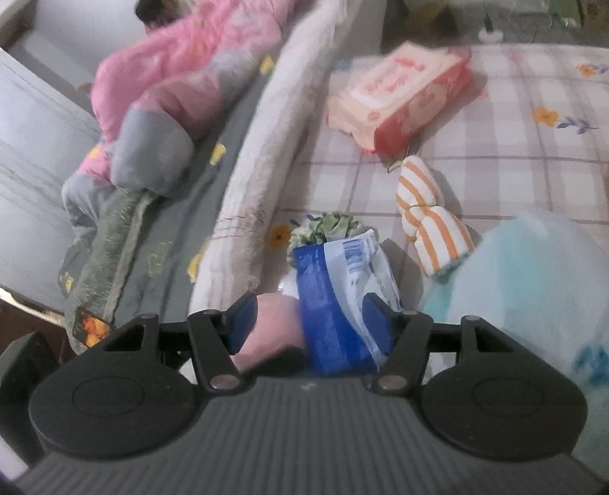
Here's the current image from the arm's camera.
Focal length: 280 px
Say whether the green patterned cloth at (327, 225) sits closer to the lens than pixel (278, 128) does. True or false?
True
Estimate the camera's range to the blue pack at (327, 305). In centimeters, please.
23.2 centimeters
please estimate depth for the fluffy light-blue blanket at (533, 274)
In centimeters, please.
11.6 centimeters
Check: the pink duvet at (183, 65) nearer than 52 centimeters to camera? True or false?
False
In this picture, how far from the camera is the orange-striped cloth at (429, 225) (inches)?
8.9 inches
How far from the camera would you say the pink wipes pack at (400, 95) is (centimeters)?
29.6 centimeters
